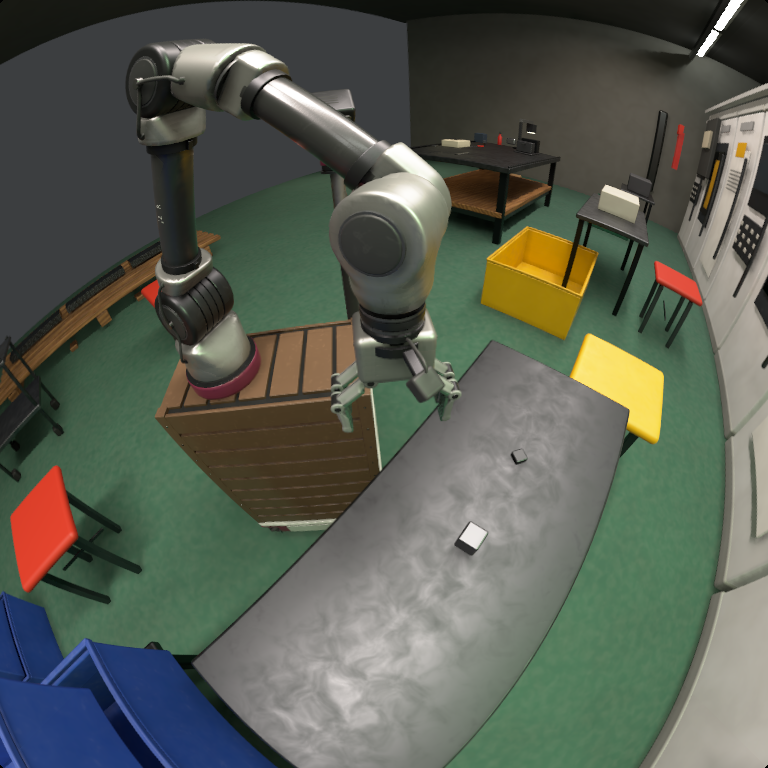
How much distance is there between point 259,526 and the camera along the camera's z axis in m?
1.271

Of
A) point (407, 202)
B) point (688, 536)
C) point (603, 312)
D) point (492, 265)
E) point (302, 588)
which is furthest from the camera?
point (603, 312)

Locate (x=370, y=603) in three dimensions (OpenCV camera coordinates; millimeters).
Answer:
(-28, 451, 564)

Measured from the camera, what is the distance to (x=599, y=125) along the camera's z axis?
398.1 cm

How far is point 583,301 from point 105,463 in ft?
12.191

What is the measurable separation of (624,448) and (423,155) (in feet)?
10.442

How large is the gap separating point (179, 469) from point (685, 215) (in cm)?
786.3

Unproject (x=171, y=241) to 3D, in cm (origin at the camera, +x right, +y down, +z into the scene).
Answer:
(-33.8, -22.7, 40.8)

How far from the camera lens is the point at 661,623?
30.54 inches

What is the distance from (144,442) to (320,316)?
57.78 inches

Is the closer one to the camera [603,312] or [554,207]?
[603,312]

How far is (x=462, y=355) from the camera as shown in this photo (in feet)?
6.339

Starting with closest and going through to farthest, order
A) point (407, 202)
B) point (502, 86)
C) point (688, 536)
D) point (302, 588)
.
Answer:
point (407, 202)
point (302, 588)
point (688, 536)
point (502, 86)

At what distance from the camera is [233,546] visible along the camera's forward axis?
120.1 centimetres

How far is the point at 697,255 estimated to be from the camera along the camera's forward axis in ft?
9.105

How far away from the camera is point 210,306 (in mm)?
531

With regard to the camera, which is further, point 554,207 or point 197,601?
point 554,207

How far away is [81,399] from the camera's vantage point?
1.837 m

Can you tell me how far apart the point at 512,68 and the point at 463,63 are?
1.172 meters

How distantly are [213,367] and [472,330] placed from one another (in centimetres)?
179.3

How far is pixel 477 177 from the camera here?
12.933ft

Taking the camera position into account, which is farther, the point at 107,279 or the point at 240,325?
the point at 107,279

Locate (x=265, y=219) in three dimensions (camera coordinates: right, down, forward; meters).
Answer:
(-1.679, -2.331, 4.006)
